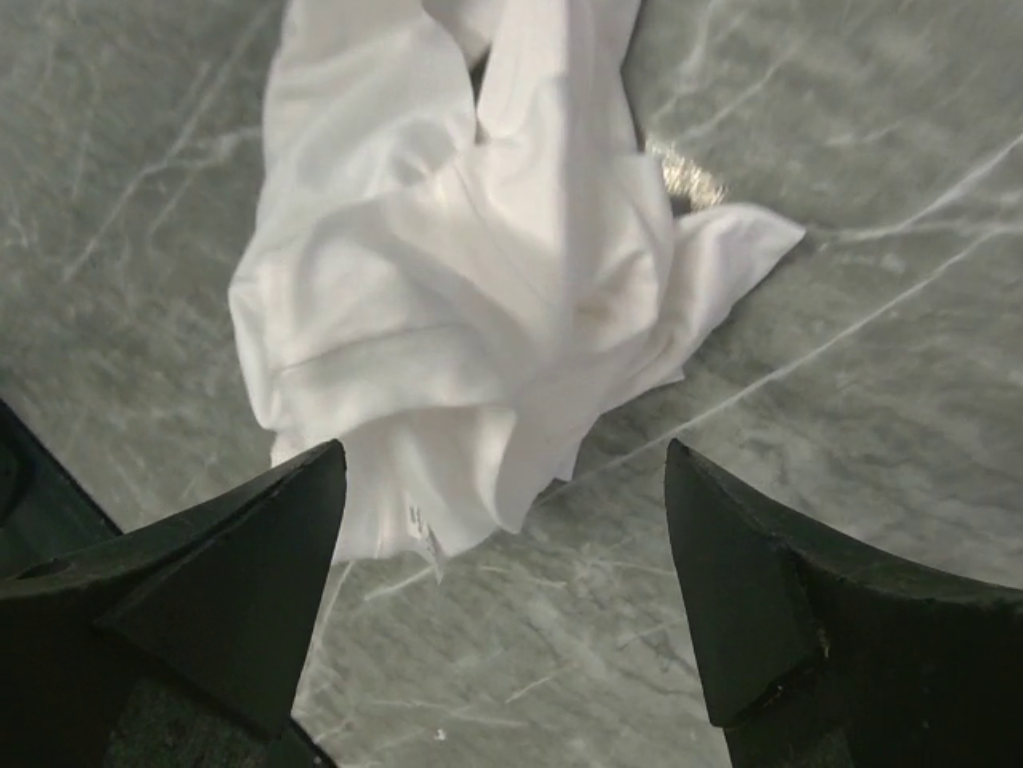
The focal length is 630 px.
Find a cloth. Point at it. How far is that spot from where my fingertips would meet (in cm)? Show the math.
Where the fingertips would meet: pixel (501, 458), depth ≈ 14.9 cm
Cloth: pixel (470, 272), depth ≈ 20.8 cm
Forward = object depth - fingertip depth = 20.8 - 14.9 = 5.9 cm
Right of the fingertips ≈ -1.2 cm
Down from the fingertips ≈ -5.4 cm
Total distance = √(forward² + right² + down²) = √(5.9² + (-1.2)² + (-5.4)²) = 8.1 cm
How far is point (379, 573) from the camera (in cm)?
33.8
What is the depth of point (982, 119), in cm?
21.5
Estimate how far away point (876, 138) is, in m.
0.228
